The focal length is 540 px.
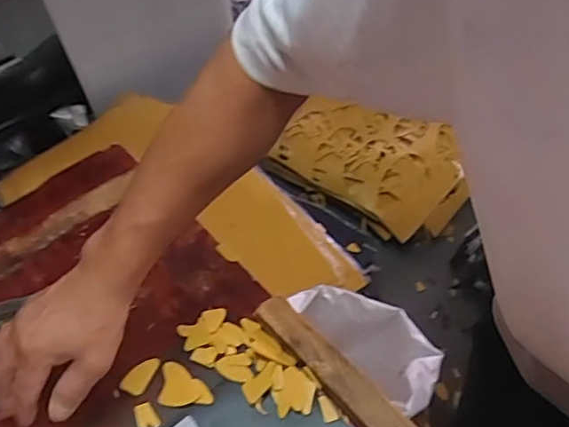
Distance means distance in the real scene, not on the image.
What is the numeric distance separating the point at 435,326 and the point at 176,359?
1.071 meters

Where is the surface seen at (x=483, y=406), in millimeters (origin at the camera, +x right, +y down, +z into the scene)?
(378, 366, 1030)

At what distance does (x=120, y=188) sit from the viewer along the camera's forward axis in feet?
2.337

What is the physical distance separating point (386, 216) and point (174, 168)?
116.8cm

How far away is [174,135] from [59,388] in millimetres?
237

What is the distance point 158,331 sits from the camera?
22.28 inches

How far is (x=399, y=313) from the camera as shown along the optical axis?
107.0 centimetres

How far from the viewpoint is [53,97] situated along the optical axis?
76.58 inches

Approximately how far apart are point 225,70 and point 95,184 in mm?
388

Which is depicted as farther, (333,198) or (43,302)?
(333,198)

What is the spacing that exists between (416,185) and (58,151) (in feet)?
3.532

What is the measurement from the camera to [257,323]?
56.6 cm

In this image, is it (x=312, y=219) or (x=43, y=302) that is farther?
(x=312, y=219)

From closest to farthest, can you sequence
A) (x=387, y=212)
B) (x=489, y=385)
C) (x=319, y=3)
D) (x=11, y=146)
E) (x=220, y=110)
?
(x=319, y=3)
(x=220, y=110)
(x=489, y=385)
(x=387, y=212)
(x=11, y=146)

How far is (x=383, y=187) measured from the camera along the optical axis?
60.76 inches

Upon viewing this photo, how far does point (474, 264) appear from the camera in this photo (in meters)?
1.411

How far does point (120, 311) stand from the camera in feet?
1.495

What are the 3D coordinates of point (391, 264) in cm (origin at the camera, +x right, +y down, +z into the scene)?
(31.8, 15.2, 160.7)

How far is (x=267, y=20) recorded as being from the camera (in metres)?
0.371

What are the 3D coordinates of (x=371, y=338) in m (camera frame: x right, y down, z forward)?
(0.170, 0.244, 1.059)

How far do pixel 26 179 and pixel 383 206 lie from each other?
103.0 cm

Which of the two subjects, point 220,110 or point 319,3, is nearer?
point 319,3

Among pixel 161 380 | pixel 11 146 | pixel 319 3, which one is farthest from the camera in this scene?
pixel 11 146
